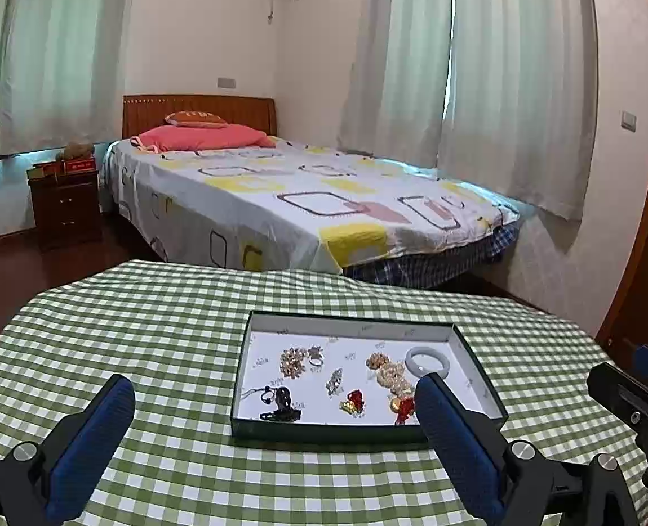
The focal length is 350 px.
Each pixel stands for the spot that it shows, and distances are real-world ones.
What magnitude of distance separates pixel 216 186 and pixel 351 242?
0.505m

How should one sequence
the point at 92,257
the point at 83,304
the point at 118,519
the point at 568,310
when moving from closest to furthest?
the point at 118,519
the point at 83,304
the point at 568,310
the point at 92,257

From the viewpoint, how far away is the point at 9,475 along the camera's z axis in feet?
0.138

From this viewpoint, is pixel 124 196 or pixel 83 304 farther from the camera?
pixel 124 196

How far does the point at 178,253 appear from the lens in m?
1.258

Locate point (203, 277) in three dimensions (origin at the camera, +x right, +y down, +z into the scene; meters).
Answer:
(-0.228, 0.026, 0.630)

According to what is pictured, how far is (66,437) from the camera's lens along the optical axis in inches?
2.45

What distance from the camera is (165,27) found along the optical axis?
198.4 cm

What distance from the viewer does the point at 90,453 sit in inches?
2.61

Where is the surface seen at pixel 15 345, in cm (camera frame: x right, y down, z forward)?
(-45.6, 11.9, 35.5)

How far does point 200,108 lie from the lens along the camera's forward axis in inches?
95.61

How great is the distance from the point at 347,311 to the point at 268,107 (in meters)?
2.772

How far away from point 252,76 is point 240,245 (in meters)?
2.418

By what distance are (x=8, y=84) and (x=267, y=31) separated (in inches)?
85.92

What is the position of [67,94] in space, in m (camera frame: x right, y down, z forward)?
(-1.624, -1.161, 1.617)

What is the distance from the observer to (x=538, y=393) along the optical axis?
447 millimetres

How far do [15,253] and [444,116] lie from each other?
9.244 ft

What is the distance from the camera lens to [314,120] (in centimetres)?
266.0

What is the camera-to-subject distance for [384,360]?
47.9cm

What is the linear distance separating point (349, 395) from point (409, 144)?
189.2 cm

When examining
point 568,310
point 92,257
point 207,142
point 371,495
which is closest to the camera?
point 371,495

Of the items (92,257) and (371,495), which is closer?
(371,495)

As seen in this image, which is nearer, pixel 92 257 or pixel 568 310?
pixel 568 310
